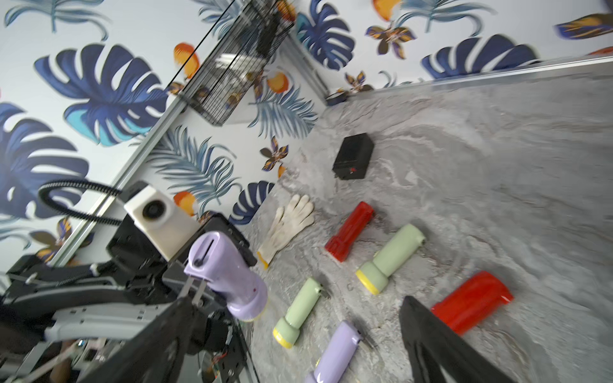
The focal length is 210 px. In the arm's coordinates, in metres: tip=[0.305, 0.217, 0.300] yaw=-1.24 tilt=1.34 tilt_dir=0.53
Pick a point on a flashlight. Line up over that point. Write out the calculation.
Flashlight: pixel (228, 268)
Going straight down, the gripper lands: below the picture
Offset right in the picture ≈ -0.088 m
Offset up in the picture ≈ 0.051 m
Picture right, in the arm's axes = (cos(yaw), sin(yaw)) = (cos(-1.24), sin(-1.24)) = (0.325, -0.946)
Picture up, in the arm's axes = (-sin(yaw), cos(yaw)) = (0.946, 0.325)
Move = offset right × picture right + offset up × picture up = -0.088 × (0.325, -0.946) + 0.051 × (0.946, 0.325) = (0.020, 0.100) m
Goal = tip + move = (0.305, 0.217) + (0.020, 0.100) = (0.325, 0.317) m
Distance to move = √(0.020² + 0.100²) = 0.102 m
Lined up to begin with (within 0.02 m)? 0.102 ≥ 0.02, so no
